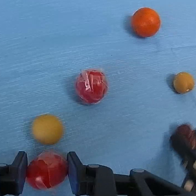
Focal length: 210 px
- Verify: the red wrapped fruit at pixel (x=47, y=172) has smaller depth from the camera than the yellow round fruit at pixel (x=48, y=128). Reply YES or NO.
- YES.
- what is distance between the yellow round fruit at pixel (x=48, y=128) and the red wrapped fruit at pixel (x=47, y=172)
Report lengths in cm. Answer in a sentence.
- Measured point to point, the yellow round fruit at pixel (x=48, y=128) and the red wrapped fruit at pixel (x=47, y=172) are 4.0 cm apart.
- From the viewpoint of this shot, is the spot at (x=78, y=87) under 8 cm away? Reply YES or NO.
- NO.
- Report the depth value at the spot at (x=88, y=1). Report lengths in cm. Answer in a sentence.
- The camera is separated from the spot at (x=88, y=1) by 24.7 cm.
